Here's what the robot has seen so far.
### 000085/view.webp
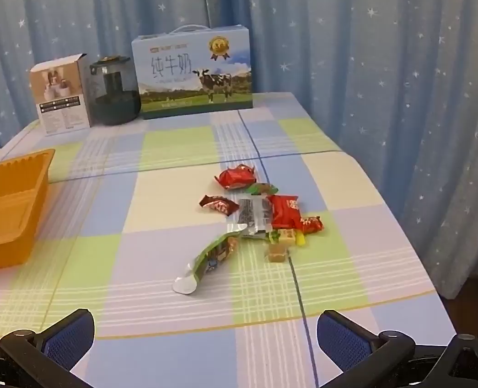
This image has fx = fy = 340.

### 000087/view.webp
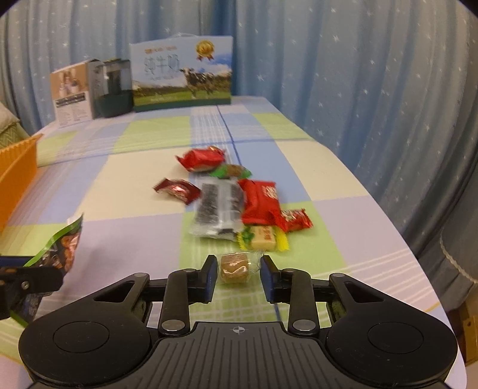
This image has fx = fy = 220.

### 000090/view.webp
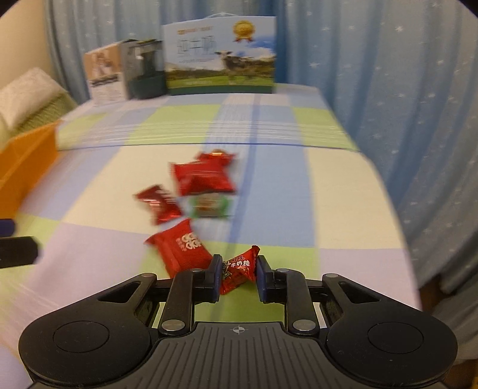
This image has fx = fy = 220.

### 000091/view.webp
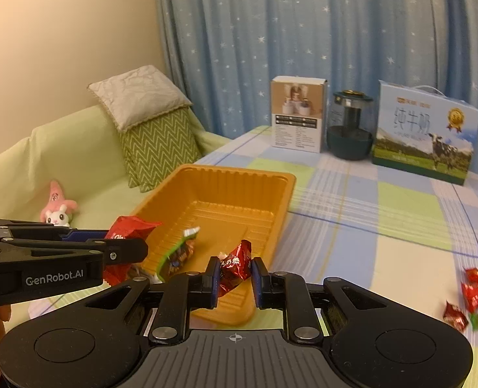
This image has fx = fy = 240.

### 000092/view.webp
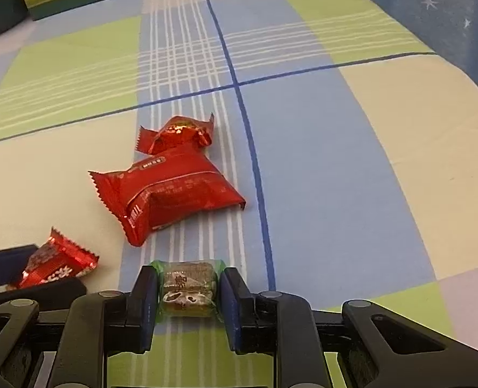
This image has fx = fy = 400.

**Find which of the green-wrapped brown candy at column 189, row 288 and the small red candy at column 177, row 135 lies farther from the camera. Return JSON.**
{"answer": "small red candy"}

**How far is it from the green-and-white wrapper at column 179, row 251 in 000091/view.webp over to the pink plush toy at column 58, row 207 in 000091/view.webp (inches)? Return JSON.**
{"answer_in": 40.1}

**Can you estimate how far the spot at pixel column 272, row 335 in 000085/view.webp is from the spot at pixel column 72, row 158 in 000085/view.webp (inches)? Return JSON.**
{"answer_in": 22.1}

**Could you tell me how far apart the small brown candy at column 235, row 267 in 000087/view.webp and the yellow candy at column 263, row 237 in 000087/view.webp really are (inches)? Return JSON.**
{"answer_in": 2.1}

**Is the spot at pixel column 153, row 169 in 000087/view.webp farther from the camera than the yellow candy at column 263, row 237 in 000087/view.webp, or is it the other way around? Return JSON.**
{"answer": "spot at pixel column 153, row 169 in 000087/view.webp"}

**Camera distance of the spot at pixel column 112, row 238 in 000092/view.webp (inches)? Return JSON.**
{"answer_in": 8.1}

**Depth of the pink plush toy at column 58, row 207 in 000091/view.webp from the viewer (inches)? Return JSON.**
{"answer_in": 37.0}

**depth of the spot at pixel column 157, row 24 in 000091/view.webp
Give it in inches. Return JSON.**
{"answer_in": 50.6}

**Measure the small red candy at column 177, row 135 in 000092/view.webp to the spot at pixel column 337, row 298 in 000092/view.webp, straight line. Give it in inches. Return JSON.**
{"answer_in": 4.9}

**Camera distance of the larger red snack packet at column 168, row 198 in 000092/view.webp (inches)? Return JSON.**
{"answer_in": 7.4}

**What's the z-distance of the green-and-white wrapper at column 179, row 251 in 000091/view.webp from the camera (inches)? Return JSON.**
{"answer_in": 12.0}

